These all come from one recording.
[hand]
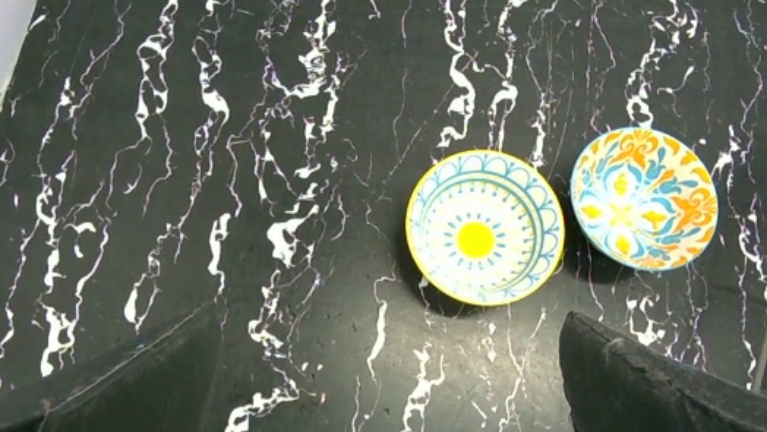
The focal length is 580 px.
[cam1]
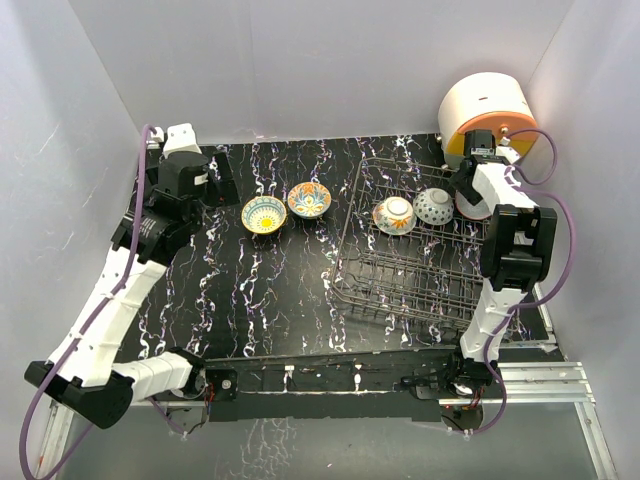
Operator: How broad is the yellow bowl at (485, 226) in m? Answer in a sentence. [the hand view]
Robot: Measured across, the yellow bowl at (485, 226) comes to 0.122 metres.
